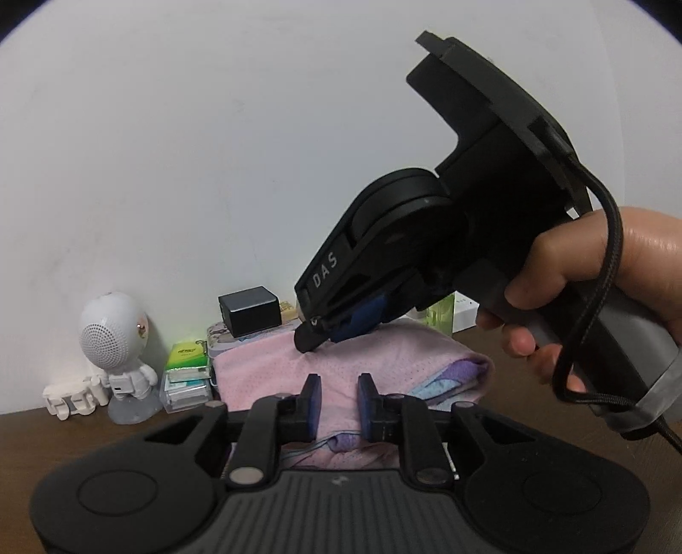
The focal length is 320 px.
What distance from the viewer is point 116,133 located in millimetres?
242

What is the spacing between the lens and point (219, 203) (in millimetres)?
316

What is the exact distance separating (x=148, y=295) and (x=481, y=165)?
0.351m

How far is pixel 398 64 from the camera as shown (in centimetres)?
32.5

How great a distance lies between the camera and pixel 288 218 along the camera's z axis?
0.350 m

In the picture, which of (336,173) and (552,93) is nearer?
(336,173)

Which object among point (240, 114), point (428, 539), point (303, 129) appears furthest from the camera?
point (303, 129)

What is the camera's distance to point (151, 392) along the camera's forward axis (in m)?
0.303

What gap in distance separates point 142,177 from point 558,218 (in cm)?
36.2

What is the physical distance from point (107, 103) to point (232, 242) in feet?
0.772

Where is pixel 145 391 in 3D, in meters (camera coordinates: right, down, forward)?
(-0.219, 0.094, 0.294)

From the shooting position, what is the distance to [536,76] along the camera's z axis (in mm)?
399

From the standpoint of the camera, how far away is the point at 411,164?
38.0 centimetres

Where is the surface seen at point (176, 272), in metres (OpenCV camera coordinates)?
(-0.186, -0.038, 0.321)

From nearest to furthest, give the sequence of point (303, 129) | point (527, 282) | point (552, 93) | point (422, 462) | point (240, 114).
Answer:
1. point (422, 462)
2. point (527, 282)
3. point (240, 114)
4. point (303, 129)
5. point (552, 93)

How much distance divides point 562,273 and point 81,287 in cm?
42.4

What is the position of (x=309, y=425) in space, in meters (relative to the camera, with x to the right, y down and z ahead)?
(-0.011, 0.037, 0.094)

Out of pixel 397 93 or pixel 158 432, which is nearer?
pixel 158 432

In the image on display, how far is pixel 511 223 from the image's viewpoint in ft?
0.357

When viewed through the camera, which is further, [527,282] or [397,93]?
[397,93]

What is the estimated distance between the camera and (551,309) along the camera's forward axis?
10.6 centimetres

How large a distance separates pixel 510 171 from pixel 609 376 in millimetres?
84

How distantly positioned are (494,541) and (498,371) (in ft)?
1.044
